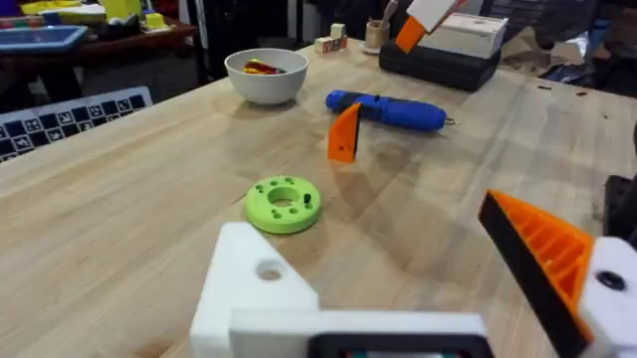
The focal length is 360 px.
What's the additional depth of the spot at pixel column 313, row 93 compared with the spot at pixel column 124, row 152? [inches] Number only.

7.8

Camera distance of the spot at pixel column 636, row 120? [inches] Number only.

26.8

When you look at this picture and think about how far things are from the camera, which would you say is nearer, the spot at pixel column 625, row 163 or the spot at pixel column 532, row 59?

spot at pixel column 625, row 163

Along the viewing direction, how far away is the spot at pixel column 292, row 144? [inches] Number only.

22.3

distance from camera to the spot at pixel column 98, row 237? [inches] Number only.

15.5

